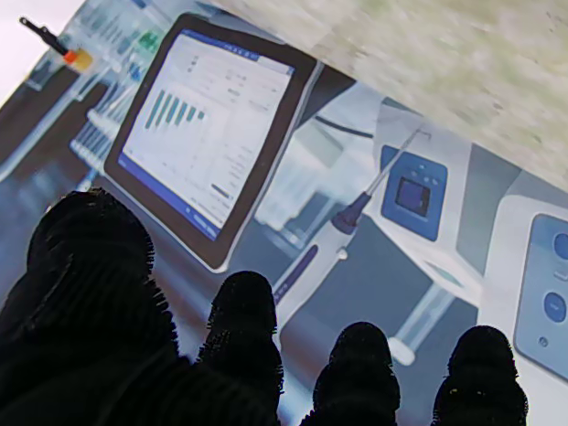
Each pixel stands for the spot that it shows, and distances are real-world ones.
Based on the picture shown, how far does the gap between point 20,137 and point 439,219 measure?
85.5 centimetres

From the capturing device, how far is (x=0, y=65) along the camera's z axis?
4.627 feet

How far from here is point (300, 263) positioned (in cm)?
68.3

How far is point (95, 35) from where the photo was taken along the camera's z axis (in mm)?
1048

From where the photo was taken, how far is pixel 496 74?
36.5 centimetres

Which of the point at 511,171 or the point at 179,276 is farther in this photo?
the point at 179,276

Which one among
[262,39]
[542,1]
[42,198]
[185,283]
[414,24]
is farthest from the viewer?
[42,198]

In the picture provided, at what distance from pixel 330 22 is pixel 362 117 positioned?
0.726 ft

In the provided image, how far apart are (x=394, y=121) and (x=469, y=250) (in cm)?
21.7

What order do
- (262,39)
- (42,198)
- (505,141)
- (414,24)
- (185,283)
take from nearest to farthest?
(414,24) → (505,141) → (185,283) → (262,39) → (42,198)

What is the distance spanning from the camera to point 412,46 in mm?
426

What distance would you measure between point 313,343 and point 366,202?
0.643ft

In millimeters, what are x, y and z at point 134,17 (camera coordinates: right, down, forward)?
(-301, -402, 1059)

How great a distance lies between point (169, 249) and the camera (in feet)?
2.629

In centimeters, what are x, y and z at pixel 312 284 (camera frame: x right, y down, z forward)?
(4.0, 9.4, 66.2)

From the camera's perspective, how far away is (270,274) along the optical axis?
70.0cm

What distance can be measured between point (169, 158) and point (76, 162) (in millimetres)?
211

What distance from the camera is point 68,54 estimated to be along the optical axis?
1.061 metres

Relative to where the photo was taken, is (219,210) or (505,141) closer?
(505,141)

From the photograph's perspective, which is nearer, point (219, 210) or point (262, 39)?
point (219, 210)

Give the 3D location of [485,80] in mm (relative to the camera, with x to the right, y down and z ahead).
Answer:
(164, -108, 388)

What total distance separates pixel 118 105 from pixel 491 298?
75.2cm

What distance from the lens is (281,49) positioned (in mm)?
844
